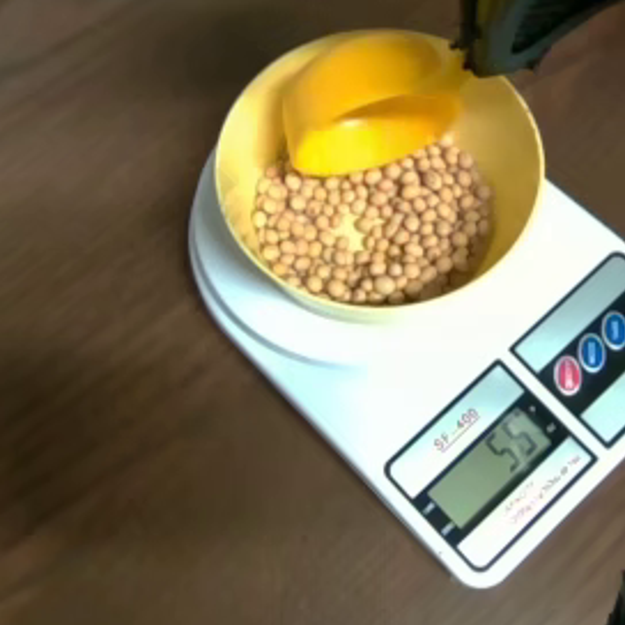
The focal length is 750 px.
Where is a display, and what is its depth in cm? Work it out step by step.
Pixel: (515, 444)
Edges: (445, 511), (537, 424)
Apparent span = sqrt((537 - 445)^2 + (511 - 424)^2) = 127 px
Real span ≈ 5.2 cm
Distance from the camera = focal length * real span / apparent span = 750 * 5.2 / 127 = 30.7 cm
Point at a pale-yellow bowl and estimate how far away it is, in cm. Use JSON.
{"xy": [495, 129], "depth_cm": 29.0}
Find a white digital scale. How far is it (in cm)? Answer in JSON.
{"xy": [483, 407], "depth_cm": 30.1}
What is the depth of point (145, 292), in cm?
35.5
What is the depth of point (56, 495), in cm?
32.5
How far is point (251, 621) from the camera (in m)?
0.299
